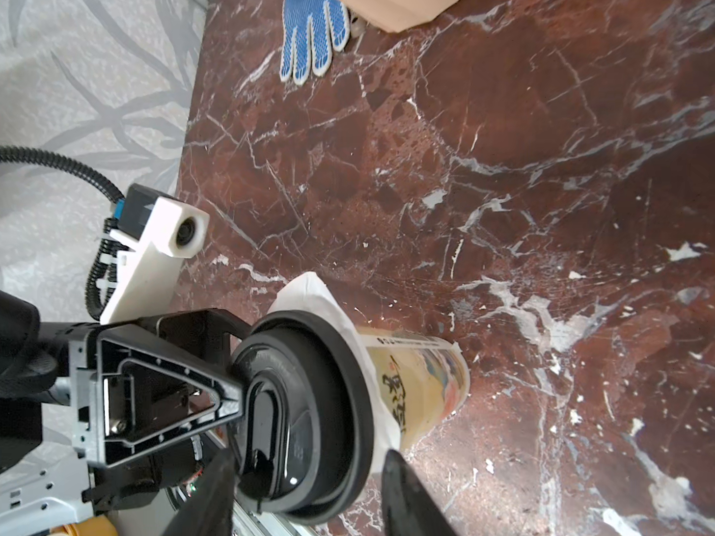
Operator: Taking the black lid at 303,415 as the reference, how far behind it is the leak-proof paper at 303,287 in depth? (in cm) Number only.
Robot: 3.7
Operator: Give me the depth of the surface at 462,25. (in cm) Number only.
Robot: 32.0
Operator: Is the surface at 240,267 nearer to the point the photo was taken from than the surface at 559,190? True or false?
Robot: false
